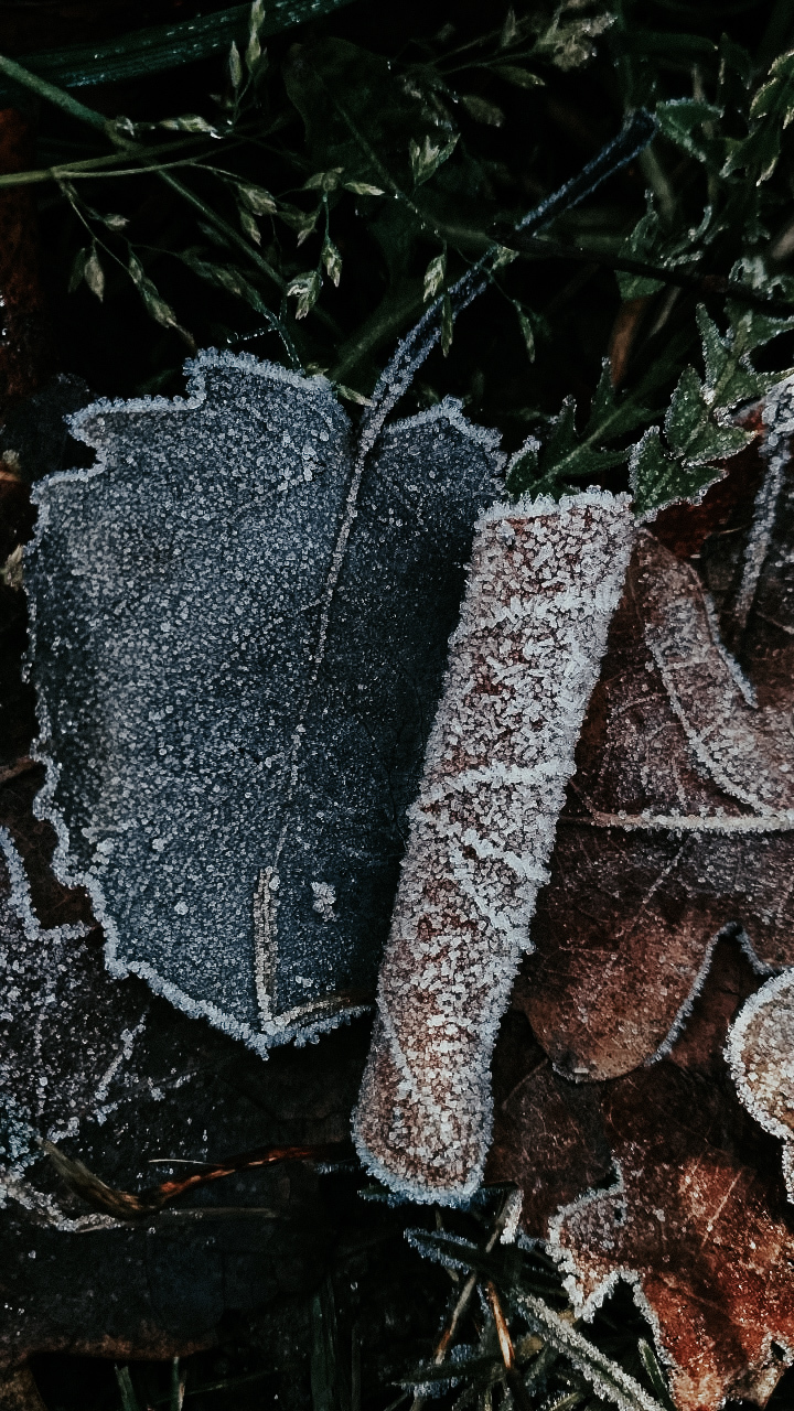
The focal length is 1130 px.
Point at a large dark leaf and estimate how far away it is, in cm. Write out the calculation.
Location: (246, 681)
Opposite edges: (224, 1026), (269, 366)
Size in the image = √((269 − 224)² + (1026 − 366)²) = 662 px
Real size ≈ 5.8 cm
Distance = focal length × real size / size in the image = 1130 × 5.8 / 662 = 9.9 cm
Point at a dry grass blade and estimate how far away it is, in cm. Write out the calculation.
Location: (172, 1189)
Opposite edges: (71, 1189), (347, 1153)
Size in the image = √((347 − 71)² + (1189 − 1153)²) = 278 px
Real size ≈ 2.5 cm
Distance = focal length × real size / size in the image = 1130 × 2.5 / 278 = 10.2 cm
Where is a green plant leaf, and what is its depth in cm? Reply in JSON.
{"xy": [664, 476], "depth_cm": 9.2}
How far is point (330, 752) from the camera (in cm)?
10.0
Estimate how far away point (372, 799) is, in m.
0.10
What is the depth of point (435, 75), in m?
0.09
